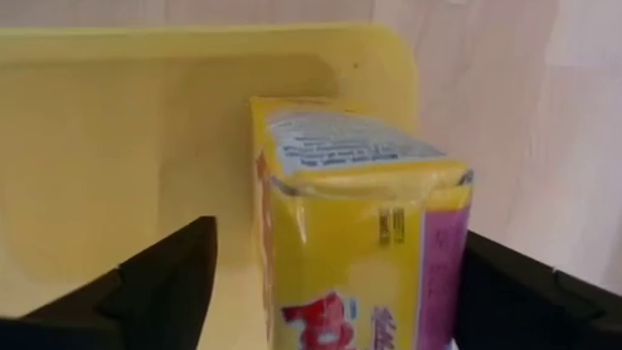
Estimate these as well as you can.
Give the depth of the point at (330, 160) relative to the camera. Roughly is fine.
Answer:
Roughly 0.09 m from the viewpoint.
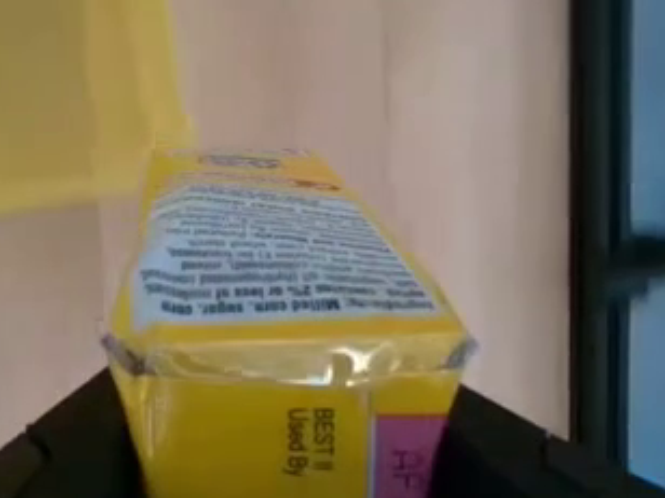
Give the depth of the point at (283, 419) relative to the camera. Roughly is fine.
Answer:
Roughly 0.07 m from the viewpoint.
